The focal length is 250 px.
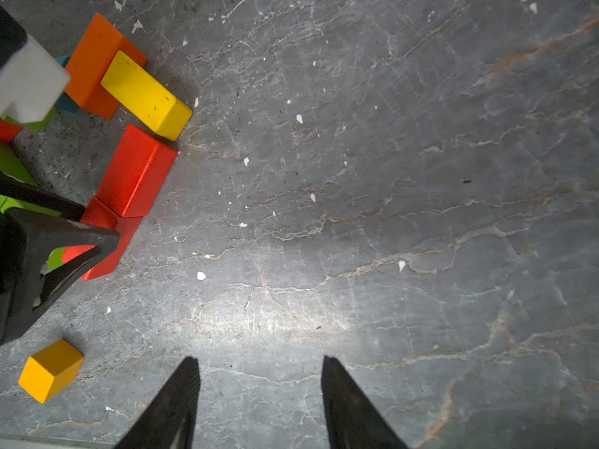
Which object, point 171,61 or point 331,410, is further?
point 171,61

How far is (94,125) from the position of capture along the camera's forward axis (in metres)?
0.200

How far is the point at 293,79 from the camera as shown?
0.192m

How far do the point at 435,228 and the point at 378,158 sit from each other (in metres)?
0.062

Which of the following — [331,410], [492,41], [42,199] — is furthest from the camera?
[492,41]

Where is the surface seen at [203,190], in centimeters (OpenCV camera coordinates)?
(-8.1, -2.6, 20.0)

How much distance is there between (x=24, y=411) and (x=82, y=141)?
0.267 m

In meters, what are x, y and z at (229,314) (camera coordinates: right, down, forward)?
(-0.060, 0.070, 0.206)

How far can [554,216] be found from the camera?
19.2 centimetres

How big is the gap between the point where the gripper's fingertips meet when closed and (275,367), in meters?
0.128

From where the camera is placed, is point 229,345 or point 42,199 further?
point 229,345

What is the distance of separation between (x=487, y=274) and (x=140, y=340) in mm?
282

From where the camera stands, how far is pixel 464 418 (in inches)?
7.98

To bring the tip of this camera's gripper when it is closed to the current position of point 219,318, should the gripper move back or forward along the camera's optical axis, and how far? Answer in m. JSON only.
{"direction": "forward", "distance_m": 0.112}

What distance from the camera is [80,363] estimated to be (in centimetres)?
21.2

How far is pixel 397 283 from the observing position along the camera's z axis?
0.199 metres

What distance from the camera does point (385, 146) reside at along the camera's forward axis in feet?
0.633

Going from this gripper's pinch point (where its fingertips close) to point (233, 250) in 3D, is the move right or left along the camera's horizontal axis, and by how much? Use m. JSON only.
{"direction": "left", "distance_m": 0.043}

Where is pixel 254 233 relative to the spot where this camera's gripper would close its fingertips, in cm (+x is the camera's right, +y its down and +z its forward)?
(-2.5, -4.4, 10.6)

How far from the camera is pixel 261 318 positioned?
0.671 ft

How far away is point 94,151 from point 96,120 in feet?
0.083

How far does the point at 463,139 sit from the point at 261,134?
14.3cm

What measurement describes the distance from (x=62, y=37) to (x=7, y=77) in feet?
0.580

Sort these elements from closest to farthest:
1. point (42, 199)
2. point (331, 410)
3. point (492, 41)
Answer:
point (331, 410), point (42, 199), point (492, 41)

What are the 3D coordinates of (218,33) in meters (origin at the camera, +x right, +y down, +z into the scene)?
(-0.065, -0.141, 0.191)

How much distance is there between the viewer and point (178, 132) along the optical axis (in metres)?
0.193
